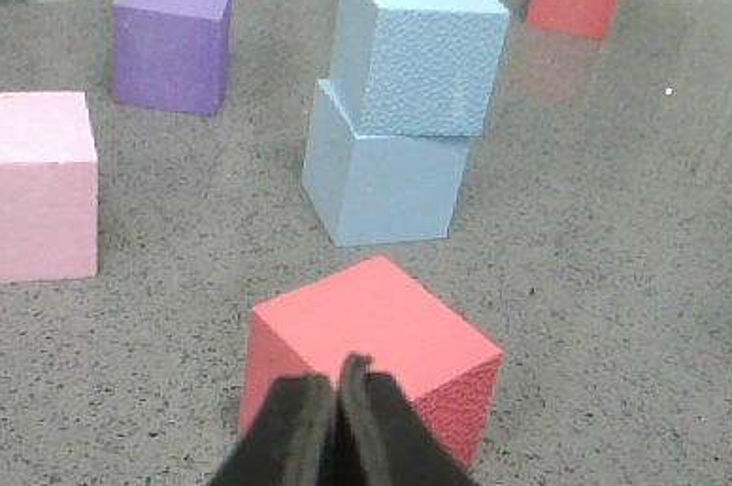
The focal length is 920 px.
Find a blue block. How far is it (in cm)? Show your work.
Pixel: (378, 187)
Edges: (306, 155), (455, 195)
Apparent size = sqrt((455 - 306)**2 + (195 - 155)**2) = 154 px
True size ~ 7.8 cm
Distance from the camera = focal length * true size / apparent size = 920 * 7.8 / 154 = 46.6 cm
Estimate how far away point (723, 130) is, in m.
0.61
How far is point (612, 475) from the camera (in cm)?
34.7
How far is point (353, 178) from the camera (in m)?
0.42
